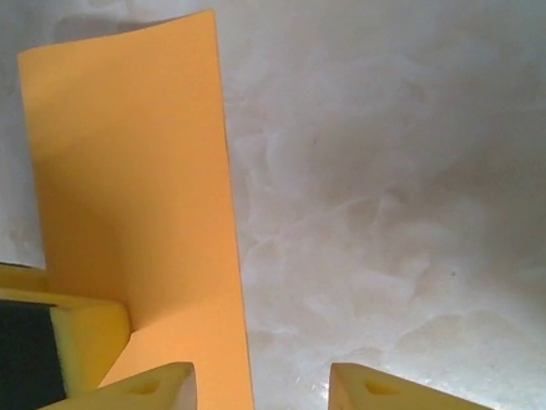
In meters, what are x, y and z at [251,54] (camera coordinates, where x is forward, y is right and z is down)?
(0.145, -0.006, -0.045)

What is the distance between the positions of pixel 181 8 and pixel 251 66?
3.6cm

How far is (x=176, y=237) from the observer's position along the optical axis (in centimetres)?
17.4

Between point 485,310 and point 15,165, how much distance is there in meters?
0.227

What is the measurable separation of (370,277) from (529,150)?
50 mm

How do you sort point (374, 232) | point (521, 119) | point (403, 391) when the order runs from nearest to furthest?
1. point (403, 391)
2. point (521, 119)
3. point (374, 232)

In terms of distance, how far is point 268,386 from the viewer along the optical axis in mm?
159

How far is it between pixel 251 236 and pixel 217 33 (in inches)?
2.52

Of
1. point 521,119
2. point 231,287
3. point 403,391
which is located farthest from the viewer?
point 231,287

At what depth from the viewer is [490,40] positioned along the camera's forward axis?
0.346ft

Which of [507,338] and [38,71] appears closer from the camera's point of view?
[507,338]

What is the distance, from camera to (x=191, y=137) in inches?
6.46

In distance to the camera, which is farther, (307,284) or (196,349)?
(196,349)

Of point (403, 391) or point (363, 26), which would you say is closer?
point (403, 391)

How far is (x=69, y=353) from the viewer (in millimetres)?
148

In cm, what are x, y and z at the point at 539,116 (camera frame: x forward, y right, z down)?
(10.2, 5.5, -1.8)

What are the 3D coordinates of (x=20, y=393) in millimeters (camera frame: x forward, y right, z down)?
(141, -74, 55)

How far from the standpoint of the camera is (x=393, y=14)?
11.7cm

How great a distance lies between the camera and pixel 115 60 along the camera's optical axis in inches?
7.19

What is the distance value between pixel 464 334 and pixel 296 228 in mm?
53

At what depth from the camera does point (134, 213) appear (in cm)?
18.6

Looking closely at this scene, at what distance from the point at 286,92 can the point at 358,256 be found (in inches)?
1.96

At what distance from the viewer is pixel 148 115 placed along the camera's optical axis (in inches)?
6.88
